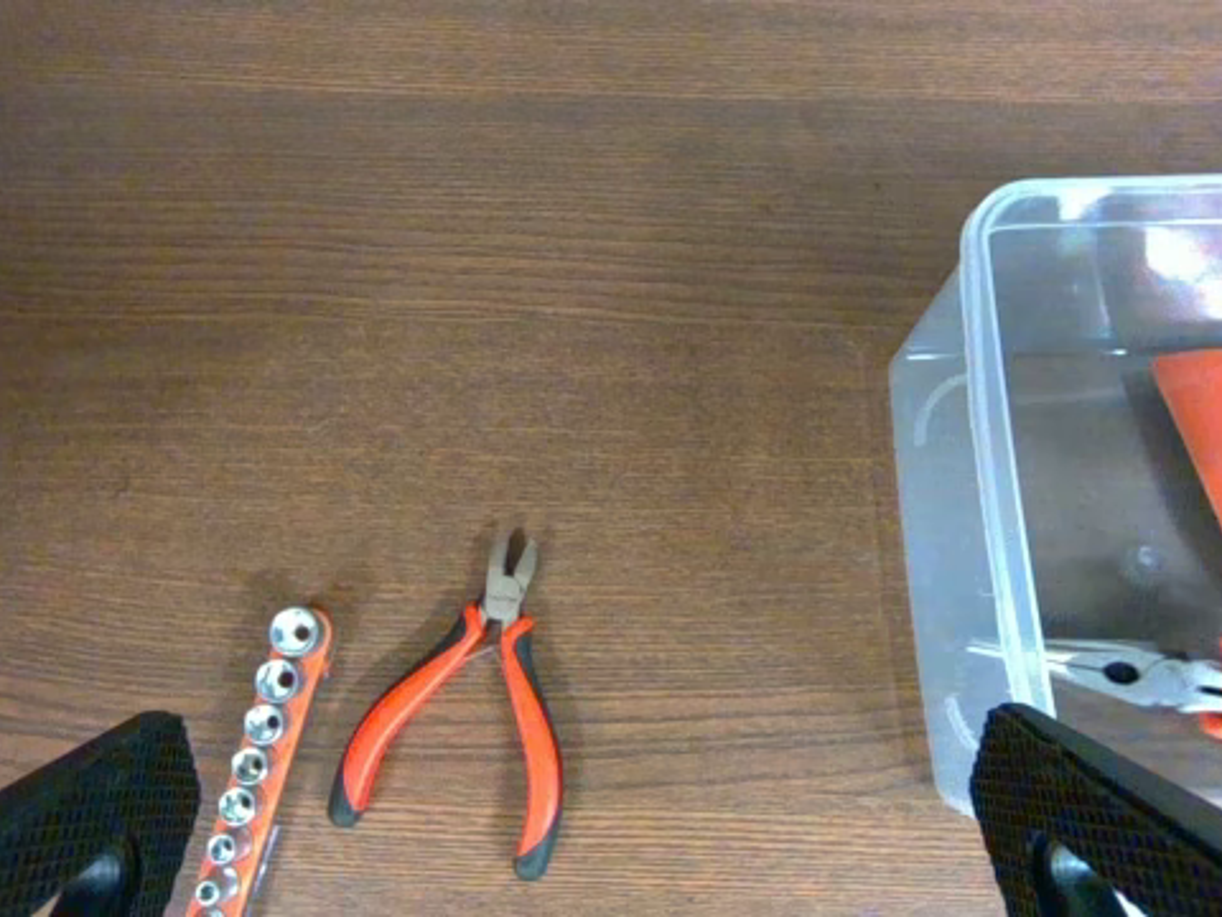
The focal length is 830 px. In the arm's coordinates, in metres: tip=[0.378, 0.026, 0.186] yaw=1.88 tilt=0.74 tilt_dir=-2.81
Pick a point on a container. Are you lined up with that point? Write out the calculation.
Container: pixel (1123, 268)
Going straight down, the gripper lands at: (599, 720)
Gap right in the image ≈ 0.164 m
Gap up in the image ≈ 0.136 m
Image right, in the arm's axes = (cos(yaw), sin(yaw)) = (cos(1.88), sin(1.88)) = (-0.304, 0.953)
Image up, in the arm's axes = (-sin(yaw), cos(yaw)) = (-0.953, -0.304)
Move = gap right × image right + gap up × image up = 0.164 × (-0.304, 0.953) + 0.136 × (-0.953, -0.304) = (-0.179, 0.115) m
Goal = tip + move = (0.378, 0.026) + (-0.179, 0.115) = (0.199, 0.141) m
Length of the move = √((-0.179)² + 0.115²) = 0.213 m
Lined up (within 0.02 m)? 0.213 ≥ 0.02, so no
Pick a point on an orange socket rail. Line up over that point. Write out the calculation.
Orange socket rail: pixel (291, 673)
Going straight down, the gripper lands at: (599, 720)
Gap right in the image ≈ -0.101 m
Gap up in the image ≈ 0.015 m
Image right, in the arm's axes = (cos(yaw), sin(yaw)) = (cos(1.88), sin(1.88)) = (-0.304, 0.953)
Image up, in the arm's axes = (-sin(yaw), cos(yaw)) = (-0.953, -0.304)
Move = gap right × image right + gap up × image up = -0.101 × (-0.304, 0.953) + 0.015 × (-0.953, -0.304) = (0.016, -0.101) m
Goal = tip + move = (0.378, 0.026) + (0.016, -0.101) = (0.394, -0.075) m
Length of the move = √(0.016² + (-0.101)²) = 0.102 m
Lined up before the move (within 0.02 m)? 0.102 ≥ 0.02, so no
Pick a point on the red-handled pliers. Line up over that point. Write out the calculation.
Red-handled pliers: pixel (495, 612)
Going straight down, the gripper lands at: (599, 720)
Gap right in the image ≈ -0.036 m
Gap up in the image ≈ 0.036 m
Image right, in the arm's axes = (cos(yaw), sin(yaw)) = (cos(1.88), sin(1.88)) = (-0.304, 0.953)
Image up, in the arm's axes = (-sin(yaw), cos(yaw)) = (-0.953, -0.304)
Move = gap right × image right + gap up × image up = -0.036 × (-0.304, 0.953) + 0.036 × (-0.953, -0.304) = (-0.023, -0.045) m
Goal = tip + move = (0.378, 0.026) + (-0.023, -0.045) = (0.355, -0.019) m
Length of the move = √((-0.023)² + (-0.045)²) = 0.051 m
Lined up before the move (within 0.02 m)? 0.051 ≥ 0.02, so no
